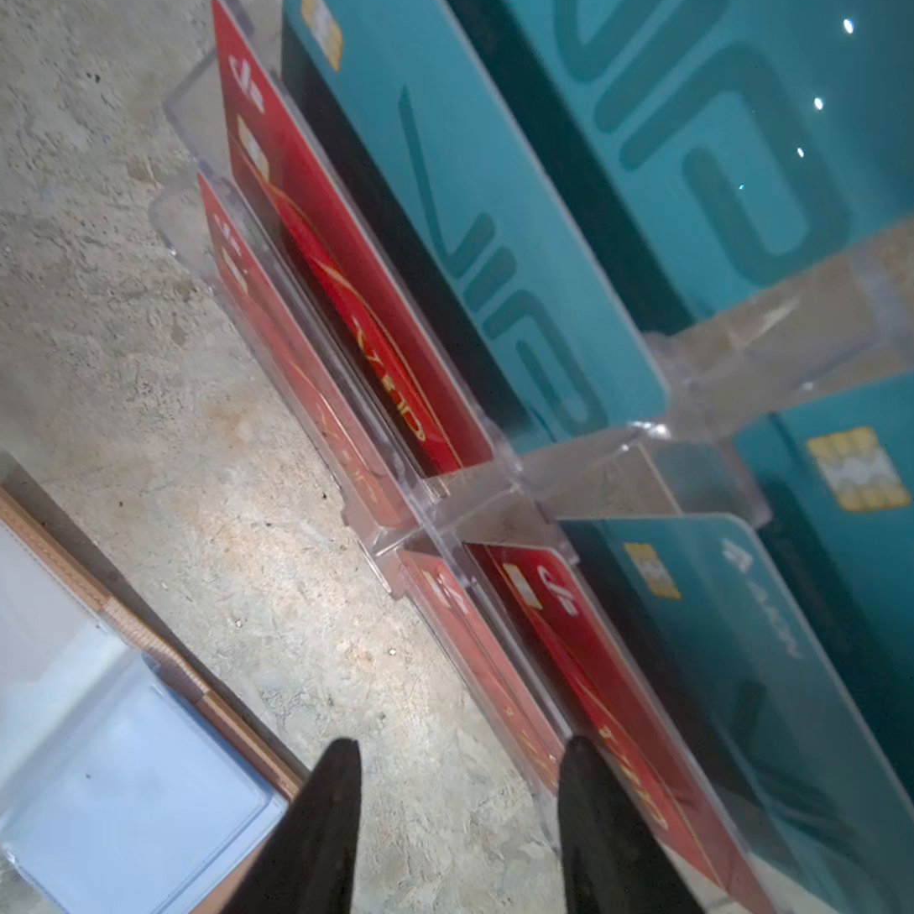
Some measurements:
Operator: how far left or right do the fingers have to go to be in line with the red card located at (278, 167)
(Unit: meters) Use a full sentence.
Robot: To be in line with the red card located at (278, 167), the fingertips should slide 0.032 meters left.
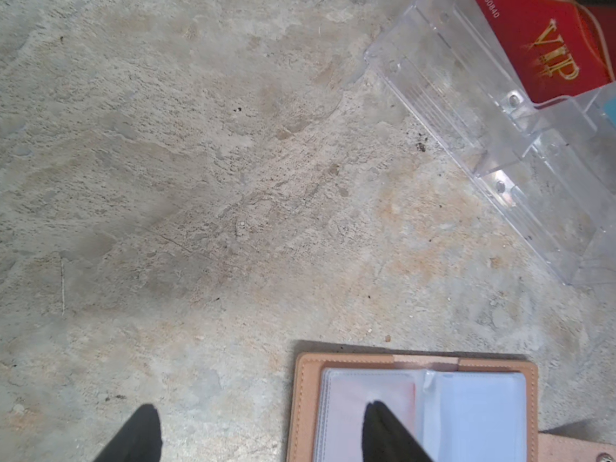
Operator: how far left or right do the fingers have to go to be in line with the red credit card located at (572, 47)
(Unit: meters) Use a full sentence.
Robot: To be in line with the red credit card located at (572, 47), the fingertips should slide 0.174 meters right.
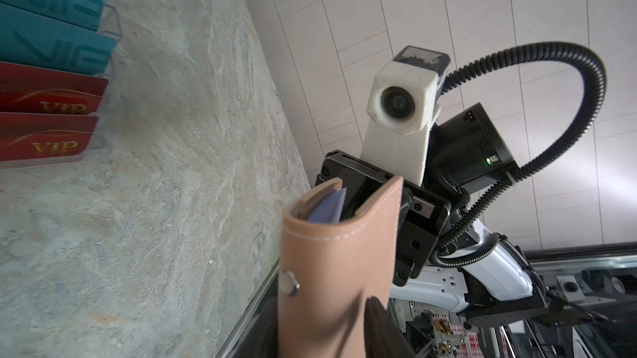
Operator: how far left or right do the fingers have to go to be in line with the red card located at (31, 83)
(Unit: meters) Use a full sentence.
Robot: To be in line with the red card located at (31, 83), the fingertips should slide 0.211 meters left.
